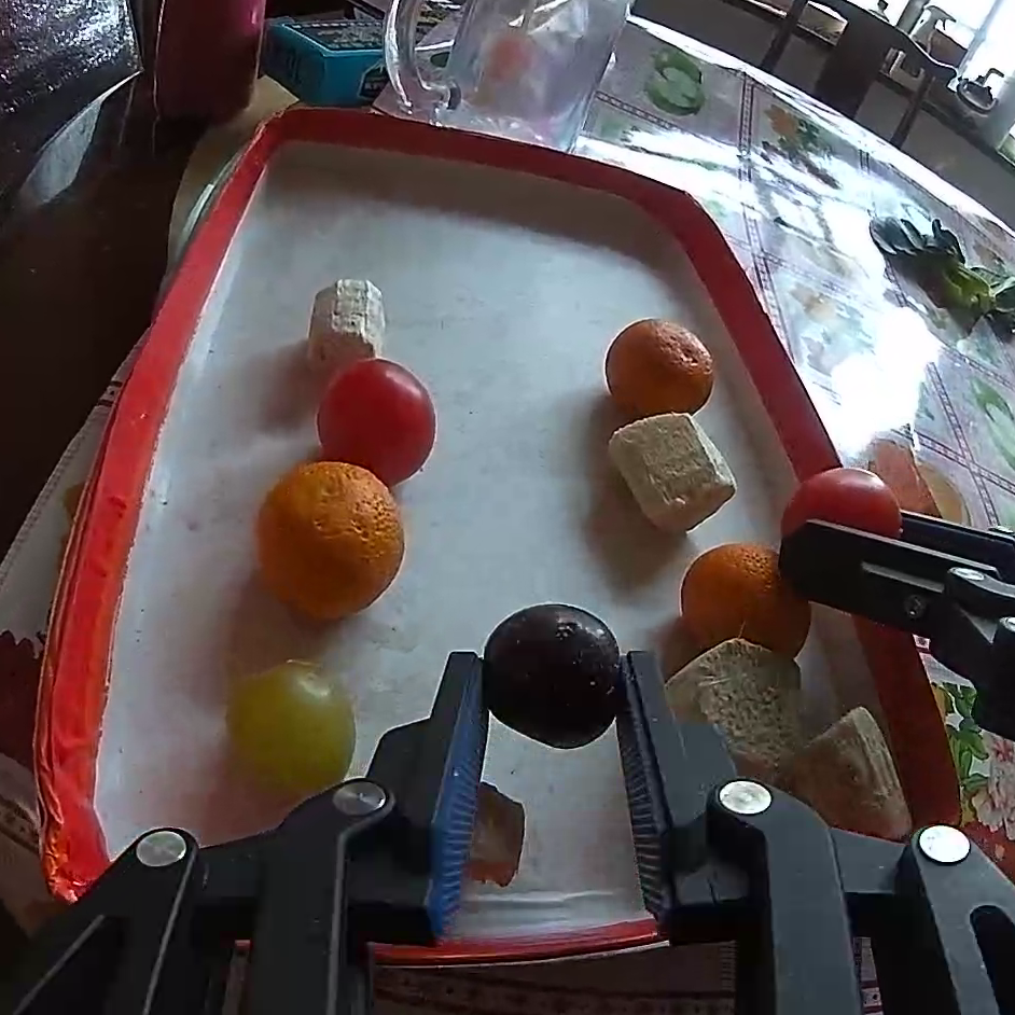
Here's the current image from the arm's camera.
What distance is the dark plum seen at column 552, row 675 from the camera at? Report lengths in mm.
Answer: 112 mm
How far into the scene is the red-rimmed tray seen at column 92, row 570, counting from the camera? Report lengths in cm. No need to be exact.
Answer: 11 cm
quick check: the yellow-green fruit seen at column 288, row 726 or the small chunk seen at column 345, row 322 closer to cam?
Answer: the yellow-green fruit
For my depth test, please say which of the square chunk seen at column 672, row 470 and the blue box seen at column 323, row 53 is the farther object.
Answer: the blue box
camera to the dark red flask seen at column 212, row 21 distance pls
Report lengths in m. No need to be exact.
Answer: 0.28 m
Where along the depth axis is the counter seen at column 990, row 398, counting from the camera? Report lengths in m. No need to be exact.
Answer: 0.37 m
